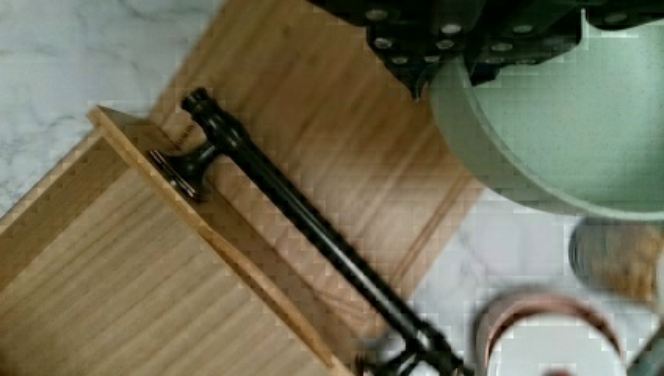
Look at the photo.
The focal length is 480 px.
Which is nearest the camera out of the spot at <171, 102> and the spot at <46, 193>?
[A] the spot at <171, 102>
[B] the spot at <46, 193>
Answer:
[B] the spot at <46, 193>
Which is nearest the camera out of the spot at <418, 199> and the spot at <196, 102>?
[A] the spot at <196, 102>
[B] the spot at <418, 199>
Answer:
[A] the spot at <196, 102>
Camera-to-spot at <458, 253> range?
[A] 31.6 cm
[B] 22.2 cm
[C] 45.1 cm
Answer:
[C] 45.1 cm
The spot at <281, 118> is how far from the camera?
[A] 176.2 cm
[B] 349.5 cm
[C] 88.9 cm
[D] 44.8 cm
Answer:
[D] 44.8 cm
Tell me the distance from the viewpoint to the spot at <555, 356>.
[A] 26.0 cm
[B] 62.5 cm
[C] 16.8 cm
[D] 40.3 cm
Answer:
[D] 40.3 cm
